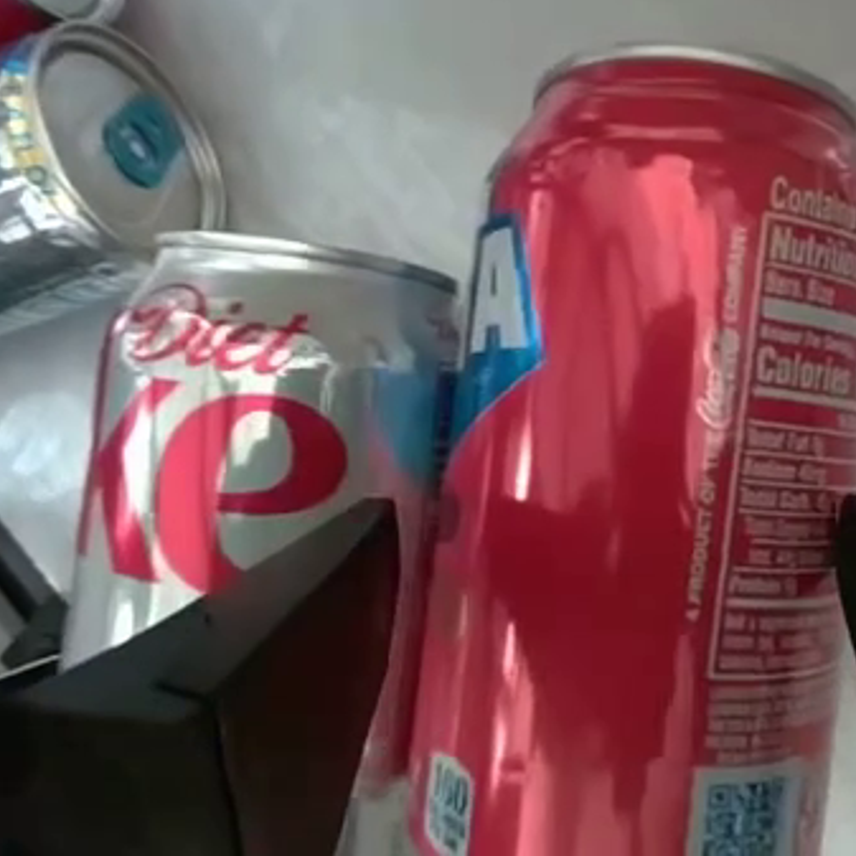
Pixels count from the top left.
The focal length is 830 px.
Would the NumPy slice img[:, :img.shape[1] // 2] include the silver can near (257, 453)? yes
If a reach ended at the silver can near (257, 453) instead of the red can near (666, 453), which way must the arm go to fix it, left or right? right
